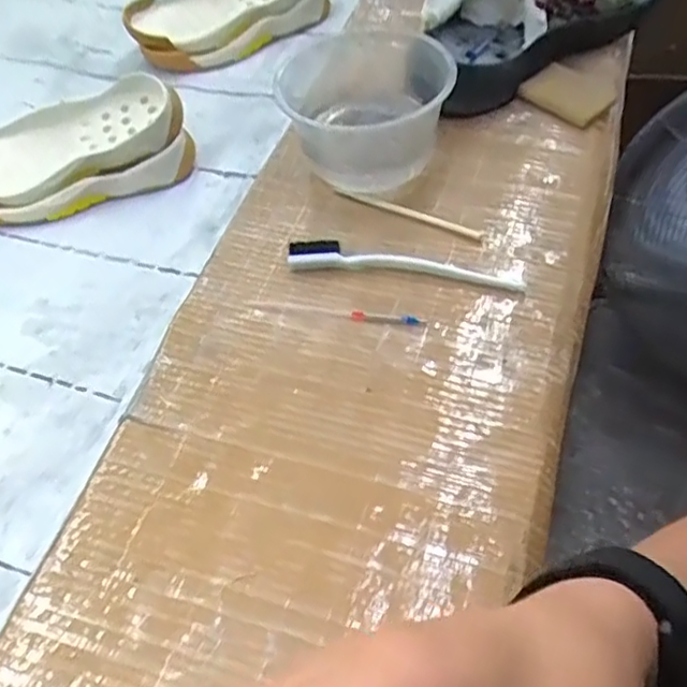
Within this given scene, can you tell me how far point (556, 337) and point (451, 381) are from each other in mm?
80

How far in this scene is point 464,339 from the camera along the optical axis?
0.468 metres

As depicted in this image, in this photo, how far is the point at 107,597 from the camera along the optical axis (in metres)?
0.381

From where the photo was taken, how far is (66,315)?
555 mm

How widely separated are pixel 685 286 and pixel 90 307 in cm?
110.8

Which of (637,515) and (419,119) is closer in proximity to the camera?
(419,119)

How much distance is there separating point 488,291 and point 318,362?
132 mm

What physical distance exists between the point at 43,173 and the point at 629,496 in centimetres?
96.8

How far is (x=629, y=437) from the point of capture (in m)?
1.178

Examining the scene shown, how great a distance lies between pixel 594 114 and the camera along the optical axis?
23.86 inches

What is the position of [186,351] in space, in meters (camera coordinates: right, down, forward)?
(-0.107, 0.005, 0.478)

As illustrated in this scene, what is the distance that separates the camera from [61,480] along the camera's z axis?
1.519 ft

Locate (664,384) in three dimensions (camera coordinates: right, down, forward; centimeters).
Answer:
(56.2, 7.2, 122.4)

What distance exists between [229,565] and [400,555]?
0.095 meters

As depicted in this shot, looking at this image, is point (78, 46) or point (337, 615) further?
point (78, 46)

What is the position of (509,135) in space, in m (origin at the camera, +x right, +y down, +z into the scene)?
(0.141, -0.176, 0.594)

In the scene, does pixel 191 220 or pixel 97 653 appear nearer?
pixel 97 653

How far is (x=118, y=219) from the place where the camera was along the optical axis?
0.625 metres

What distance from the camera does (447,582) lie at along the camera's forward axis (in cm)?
37.3

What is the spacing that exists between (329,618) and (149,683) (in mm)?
95

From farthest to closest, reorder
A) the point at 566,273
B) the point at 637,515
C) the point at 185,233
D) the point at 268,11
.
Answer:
1. the point at 637,515
2. the point at 268,11
3. the point at 185,233
4. the point at 566,273

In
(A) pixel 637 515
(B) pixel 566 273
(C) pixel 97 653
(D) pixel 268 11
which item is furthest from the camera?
(A) pixel 637 515

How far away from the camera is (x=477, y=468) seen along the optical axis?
413 mm
